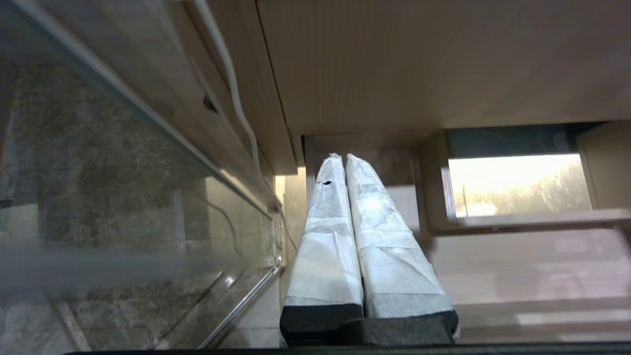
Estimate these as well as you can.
Seen from the camera, which is farther off, the spot at pixel (361, 29) or the spot at pixel (213, 217)?
=> spot at pixel (213, 217)
Seen from the camera, which is farther off, the spot at pixel (431, 56) or the spot at pixel (548, 143)?
=> spot at pixel (548, 143)
Seen from the camera, which is farther off, the spot at pixel (403, 28) or the spot at pixel (616, 240)?
=> spot at pixel (616, 240)
How far away does the spot at pixel (501, 284) sit from the point where this was shot? (in cm) A rough figure will do. Leave out the unit.
=> 63
